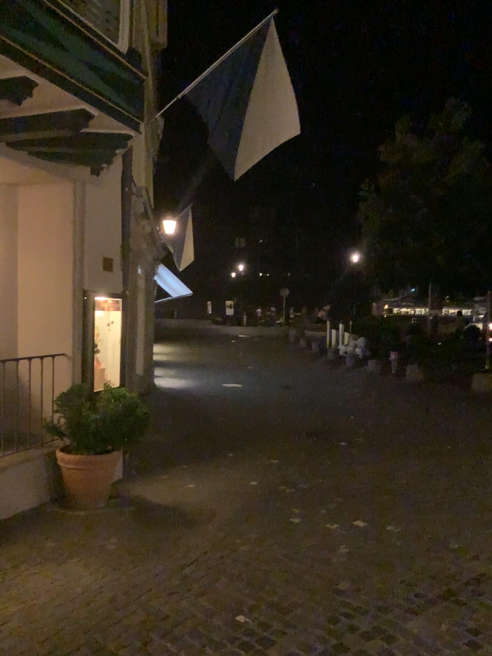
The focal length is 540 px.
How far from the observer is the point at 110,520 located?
438cm

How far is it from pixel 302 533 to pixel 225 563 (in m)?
0.81

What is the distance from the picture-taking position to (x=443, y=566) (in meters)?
3.73

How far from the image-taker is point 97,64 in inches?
147

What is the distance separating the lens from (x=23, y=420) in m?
4.75

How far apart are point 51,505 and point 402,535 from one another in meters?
2.91

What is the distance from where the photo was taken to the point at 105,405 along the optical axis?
4684 millimetres

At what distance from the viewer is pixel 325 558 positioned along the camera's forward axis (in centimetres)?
378

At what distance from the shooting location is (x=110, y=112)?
4.00 metres

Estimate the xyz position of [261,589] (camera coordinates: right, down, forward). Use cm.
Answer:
(10, 163, 331)

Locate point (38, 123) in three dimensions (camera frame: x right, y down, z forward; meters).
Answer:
(-1.43, -1.37, 3.76)

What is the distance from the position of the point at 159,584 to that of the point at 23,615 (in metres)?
0.78

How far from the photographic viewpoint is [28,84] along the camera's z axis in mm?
3365

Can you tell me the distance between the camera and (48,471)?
15.9ft

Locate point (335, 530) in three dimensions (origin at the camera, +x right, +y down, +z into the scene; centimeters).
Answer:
(72, 165, 430)
